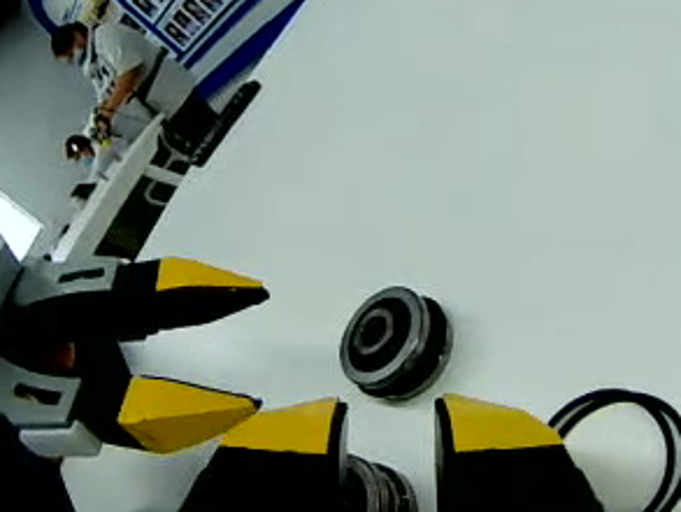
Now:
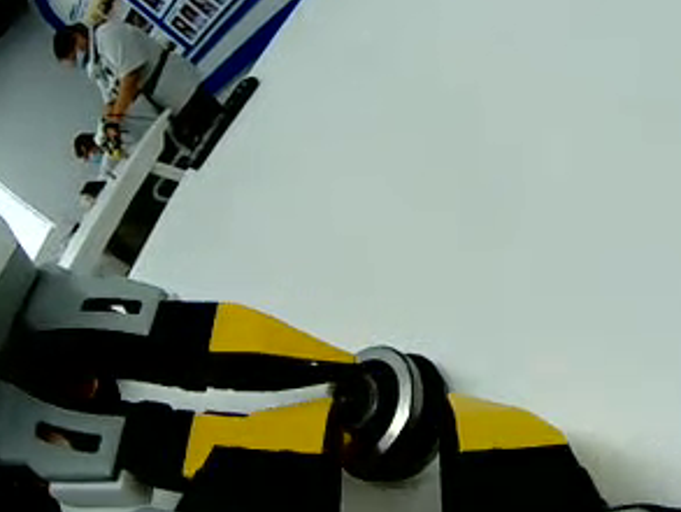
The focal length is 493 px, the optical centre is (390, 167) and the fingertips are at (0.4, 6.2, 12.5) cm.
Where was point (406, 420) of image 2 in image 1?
[414, 348]
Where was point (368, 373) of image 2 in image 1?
[383, 307]
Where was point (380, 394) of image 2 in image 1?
[393, 325]
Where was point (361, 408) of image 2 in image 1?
[373, 337]
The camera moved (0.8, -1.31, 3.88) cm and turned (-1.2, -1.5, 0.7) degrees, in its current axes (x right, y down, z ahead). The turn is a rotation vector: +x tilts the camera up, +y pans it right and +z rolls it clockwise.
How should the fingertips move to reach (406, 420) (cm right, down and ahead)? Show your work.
Same point in image 1: (414, 348)
Lens distortion: too large to triangulate
Depth ≈ 12.3 cm
Right of the camera ≈ 0.4 cm
Down from the camera ≈ 6.9 cm
Offset = (right, down, depth) - fingertips = (0.4, 6.9, 12.3) - (0.4, 6.2, 12.5) = (0.0, 0.7, -0.2) cm
Is that point where the fingertips would close? yes
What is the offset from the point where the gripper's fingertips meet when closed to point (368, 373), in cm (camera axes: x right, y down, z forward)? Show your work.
Same point in image 1: (383, 307)
Lens distortion: too large to triangulate
Depth ≈ 14.0 cm
Right of the camera ≈ -0.7 cm
Down from the camera ≈ 6.2 cm
Offset = (right, down, depth) - fingertips = (-0.7, 6.2, 14.0) - (0.4, 6.2, 12.5) = (-1.1, 0.0, 1.5) cm
Is that point where the fingertips would close? maybe
